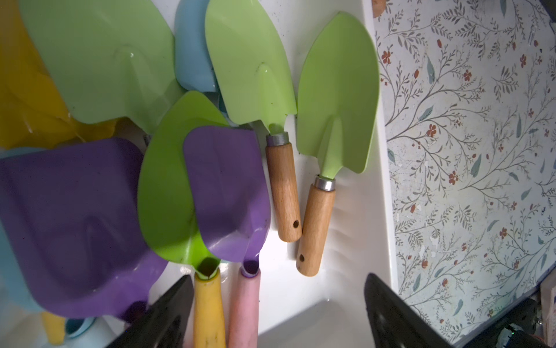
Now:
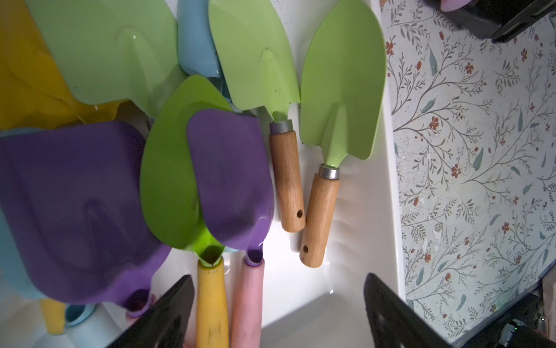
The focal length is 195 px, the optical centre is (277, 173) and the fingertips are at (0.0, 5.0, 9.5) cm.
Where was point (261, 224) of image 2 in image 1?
[257, 235]
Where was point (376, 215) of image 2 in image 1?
[371, 227]
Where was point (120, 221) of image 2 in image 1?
[118, 236]
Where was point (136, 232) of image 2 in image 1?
[134, 246]
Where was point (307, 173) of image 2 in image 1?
[303, 183]
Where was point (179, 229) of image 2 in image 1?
[176, 243]
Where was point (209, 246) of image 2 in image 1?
[206, 258]
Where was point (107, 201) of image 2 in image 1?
[105, 216]
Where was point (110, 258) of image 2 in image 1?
[107, 272]
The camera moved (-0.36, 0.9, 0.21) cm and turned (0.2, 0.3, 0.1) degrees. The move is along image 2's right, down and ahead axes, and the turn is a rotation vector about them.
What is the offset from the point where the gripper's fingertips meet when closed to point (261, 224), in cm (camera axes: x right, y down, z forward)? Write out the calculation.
Match in image 1: (257, 235)
Lens distortion: small
Without the rotation = (257, 235) rotated by (-0.2, -0.3, -0.1) degrees = (256, 236)
Shift in y = 236 - 224 = 12 px
Pixels from centre = 236 - 173 = 63 px
Depth = (focal length * move down - pixels from centre * move ahead) / shift = (195 * 0.9 - 63 * 0.21) / 12 = (175.5 - 13.23) / 12 = 162.27 / 12 = 13.5 cm
Right of the camera ~ -1.1 cm
Down from the camera ~ 3.3 cm
Offset = (right, down, depth) - fingertips = (-1.1, 3.3, 13.5) - (0.0, 5.0, 9.5) = (-1.1, -1.7, 4.0) cm
Would closing now pinch that exact spot? no
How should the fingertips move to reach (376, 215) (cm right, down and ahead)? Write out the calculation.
Match in image 1: (371, 227)
Lens distortion: small
Without the rotation = (371, 227) rotated by (-0.2, -0.3, -0.1) degrees = (370, 227)
Shift in y = 227 - 215 = 12 px
Pixels from centre = 227 - 173 = 54 px
Depth = (focal length * move down - pixels from centre * move ahead) / shift = (195 * 0.9 - 54 * 0.21) / 12 = (175.5 - 11.34) / 12 = 164.16 / 12 = 13.7 cm
Right of the camera ~ 6.9 cm
Down from the camera ~ 2.8 cm
Offset = (right, down, depth) - fingertips = (6.9, 2.8, 13.7) - (0.0, 5.0, 9.5) = (6.9, -2.2, 4.2) cm
Would closing now pinch that exact spot? no
